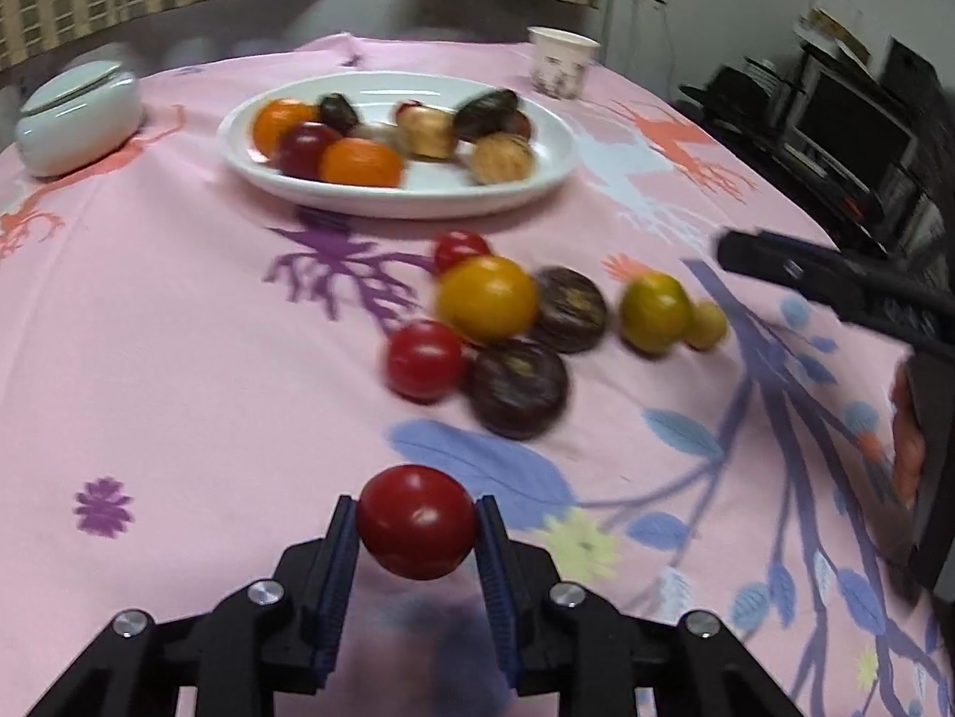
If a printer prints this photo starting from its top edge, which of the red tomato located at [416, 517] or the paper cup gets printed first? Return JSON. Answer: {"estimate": "the paper cup"}
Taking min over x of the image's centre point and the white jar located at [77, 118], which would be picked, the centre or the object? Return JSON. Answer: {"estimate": "the object"}
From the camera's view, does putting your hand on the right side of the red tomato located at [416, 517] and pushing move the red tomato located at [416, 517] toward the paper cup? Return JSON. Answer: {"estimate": "no"}
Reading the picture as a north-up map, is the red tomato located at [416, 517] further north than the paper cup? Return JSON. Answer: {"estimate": "no"}
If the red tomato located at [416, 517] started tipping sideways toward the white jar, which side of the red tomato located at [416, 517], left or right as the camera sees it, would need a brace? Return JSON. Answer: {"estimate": "left"}
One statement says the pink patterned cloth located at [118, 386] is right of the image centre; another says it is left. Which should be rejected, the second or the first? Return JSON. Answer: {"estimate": "the first"}
